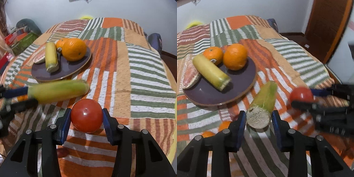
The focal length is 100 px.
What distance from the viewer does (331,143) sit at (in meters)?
0.144

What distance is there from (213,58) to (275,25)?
1.331 meters

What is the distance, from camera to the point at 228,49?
0.630 ft

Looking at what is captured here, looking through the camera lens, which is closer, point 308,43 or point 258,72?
point 258,72

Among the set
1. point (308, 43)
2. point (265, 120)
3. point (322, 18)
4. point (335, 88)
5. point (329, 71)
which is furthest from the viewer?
point (308, 43)

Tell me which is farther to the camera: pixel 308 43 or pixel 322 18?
pixel 308 43

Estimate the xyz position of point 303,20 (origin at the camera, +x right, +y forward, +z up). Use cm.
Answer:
(84.4, 155.8, 146.9)

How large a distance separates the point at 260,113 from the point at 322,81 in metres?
0.239

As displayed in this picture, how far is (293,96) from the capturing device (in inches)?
6.54

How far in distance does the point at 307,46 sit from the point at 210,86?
1.878m

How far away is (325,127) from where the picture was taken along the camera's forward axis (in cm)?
8.5

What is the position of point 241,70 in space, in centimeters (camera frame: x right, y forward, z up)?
(-6.0, 23.4, 4.4)

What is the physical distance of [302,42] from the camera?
1.665 meters

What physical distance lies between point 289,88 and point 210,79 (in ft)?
0.585

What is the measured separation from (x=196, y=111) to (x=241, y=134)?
0.144 meters

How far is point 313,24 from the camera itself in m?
1.453

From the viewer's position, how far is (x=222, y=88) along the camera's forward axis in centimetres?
17.1

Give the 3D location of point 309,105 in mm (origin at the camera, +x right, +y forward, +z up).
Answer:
(66, 130, -26)

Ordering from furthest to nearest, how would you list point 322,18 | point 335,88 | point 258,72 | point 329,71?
point 322,18 > point 329,71 > point 258,72 > point 335,88

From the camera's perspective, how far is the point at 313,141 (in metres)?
0.064

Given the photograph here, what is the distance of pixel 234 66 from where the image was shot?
20.1 cm

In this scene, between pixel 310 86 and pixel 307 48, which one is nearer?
pixel 310 86

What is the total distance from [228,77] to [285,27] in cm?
185.6
